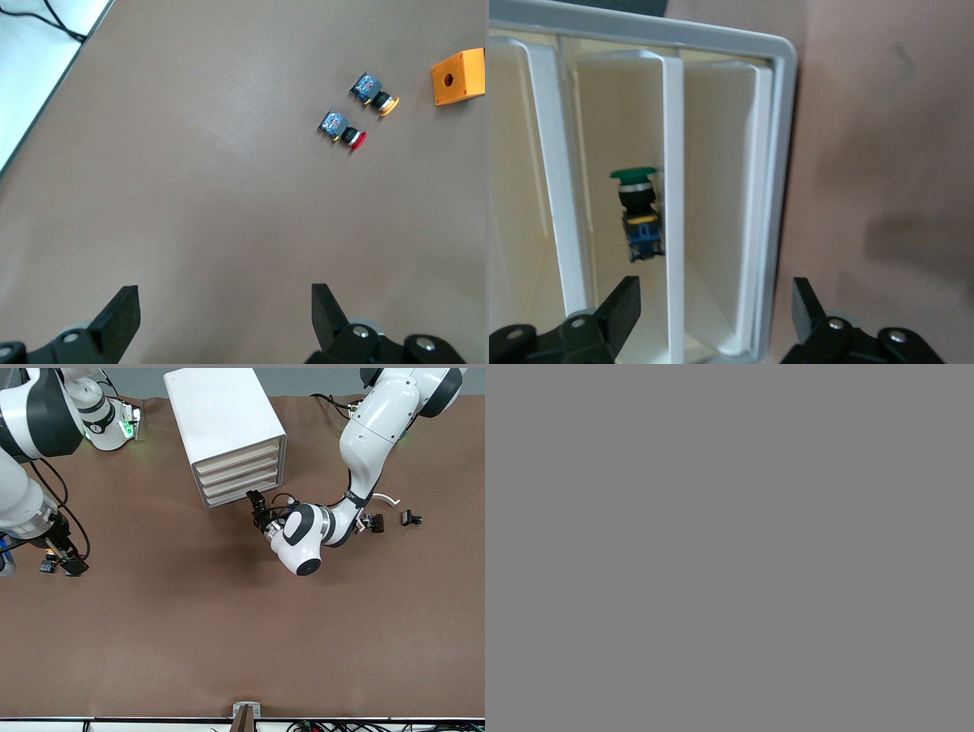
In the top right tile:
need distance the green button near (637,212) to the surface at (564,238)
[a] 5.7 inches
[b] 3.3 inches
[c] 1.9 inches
[b]
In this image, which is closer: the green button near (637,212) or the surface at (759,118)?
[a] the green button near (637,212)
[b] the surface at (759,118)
[b]
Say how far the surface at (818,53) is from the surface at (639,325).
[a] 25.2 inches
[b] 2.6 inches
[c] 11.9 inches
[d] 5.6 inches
[c]
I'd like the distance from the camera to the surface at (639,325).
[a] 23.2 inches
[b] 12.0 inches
[b]
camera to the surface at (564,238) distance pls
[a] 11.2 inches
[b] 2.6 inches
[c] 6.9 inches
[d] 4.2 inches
[c]
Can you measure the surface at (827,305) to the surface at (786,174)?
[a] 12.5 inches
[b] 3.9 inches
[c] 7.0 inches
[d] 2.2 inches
[b]
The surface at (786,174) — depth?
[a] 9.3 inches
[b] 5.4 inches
[a]
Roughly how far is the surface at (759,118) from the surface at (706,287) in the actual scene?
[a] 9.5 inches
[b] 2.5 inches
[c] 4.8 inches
[a]
